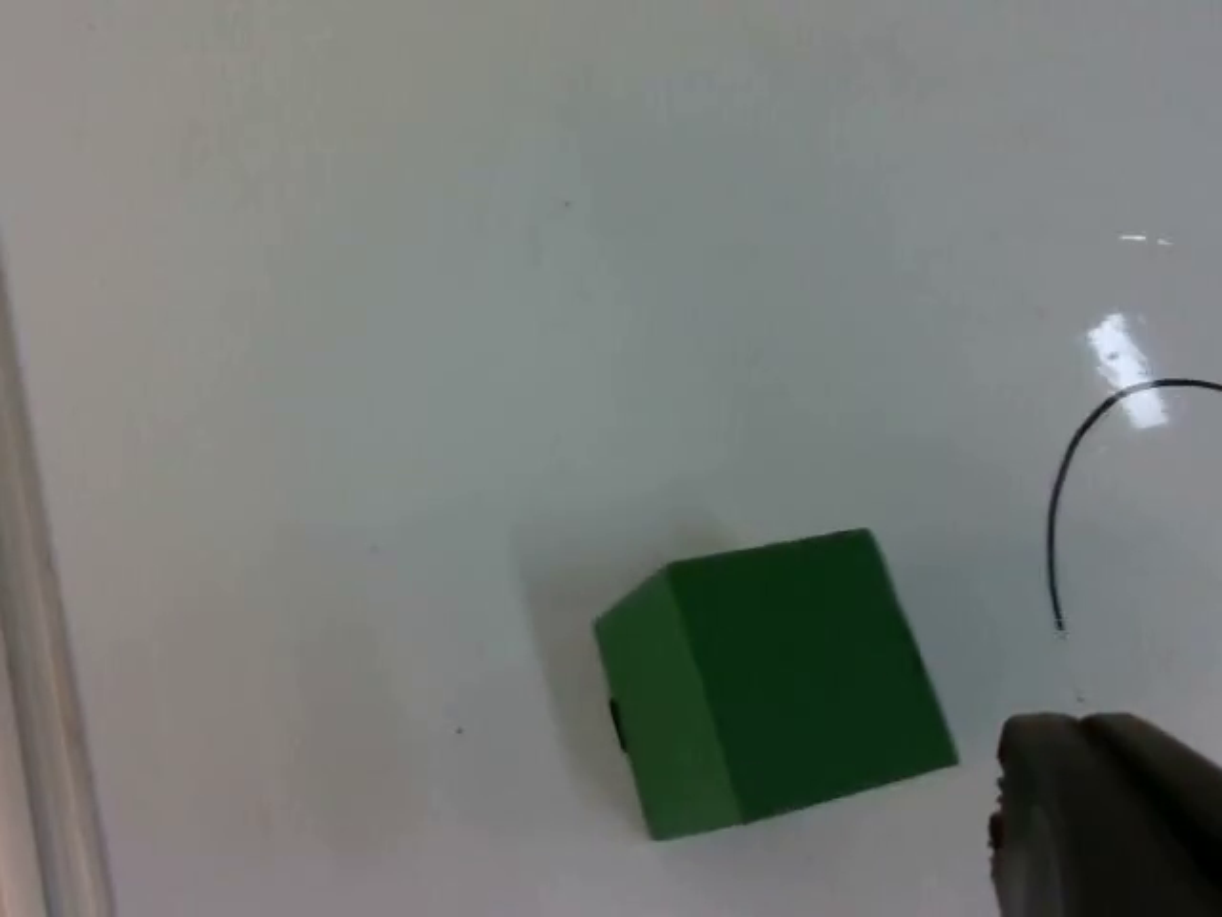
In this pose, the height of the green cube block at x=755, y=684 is 55 millimetres.
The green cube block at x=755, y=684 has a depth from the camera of 218 millimetres.
